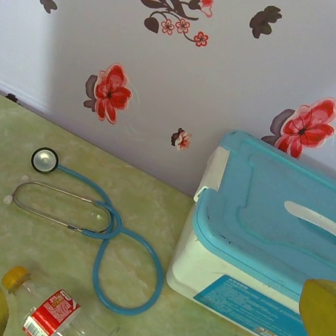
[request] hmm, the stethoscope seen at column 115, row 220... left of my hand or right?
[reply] left
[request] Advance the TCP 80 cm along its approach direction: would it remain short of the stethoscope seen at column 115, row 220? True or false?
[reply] false
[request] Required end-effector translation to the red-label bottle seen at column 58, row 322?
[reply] left 10.0 cm, down 20.3 cm, forward 15.9 cm
